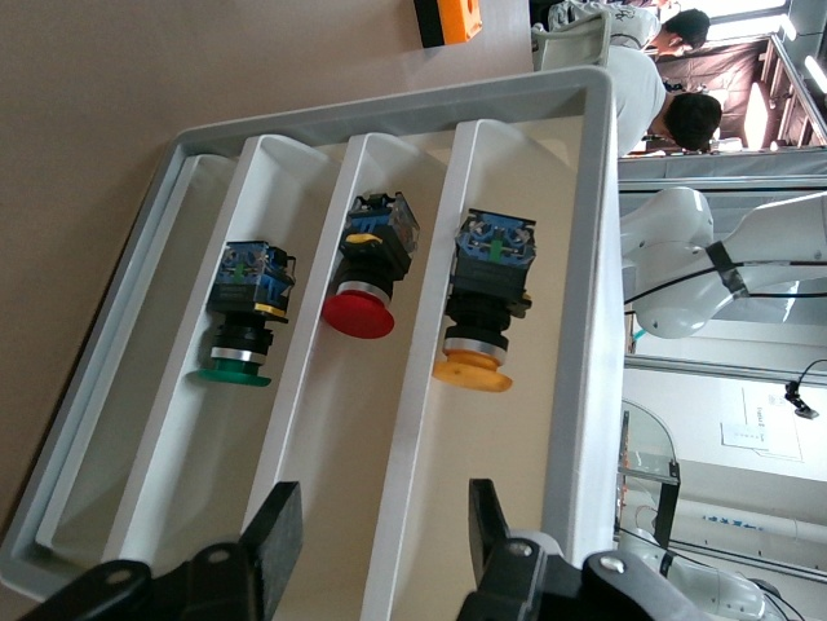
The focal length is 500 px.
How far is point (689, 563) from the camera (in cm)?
133.3
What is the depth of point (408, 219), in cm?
28.0
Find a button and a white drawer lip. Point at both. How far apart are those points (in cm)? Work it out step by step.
Button: pixel (474, 369), depth ≈ 21.8 cm
White drawer lip: pixel (596, 259), depth ≈ 19.6 cm
Gap in the image plane ≈ 6.4 cm
Depth gap = 21.8 - 19.6 = 2.2 cm
Total distance = sqrt(gap in the image plane^2 + depth gap^2) = sqrt(6.4^2 + 2.2^2) = 6.8 cm
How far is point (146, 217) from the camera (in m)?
0.32
